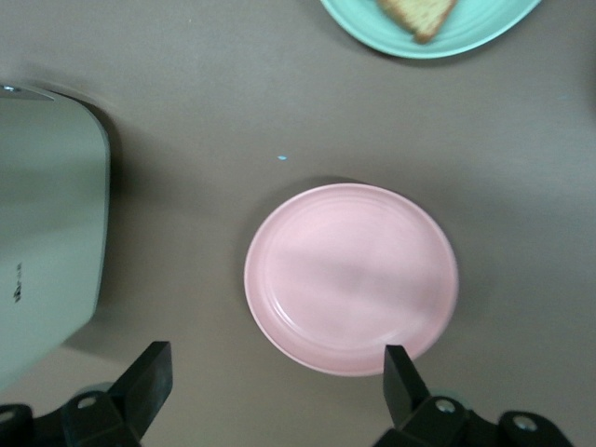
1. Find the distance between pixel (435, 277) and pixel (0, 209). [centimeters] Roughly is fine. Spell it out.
thirty-five centimetres
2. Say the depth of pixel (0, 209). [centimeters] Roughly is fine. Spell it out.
twenty-three centimetres
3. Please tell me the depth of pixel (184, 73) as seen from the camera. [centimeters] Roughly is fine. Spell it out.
thirty-three centimetres
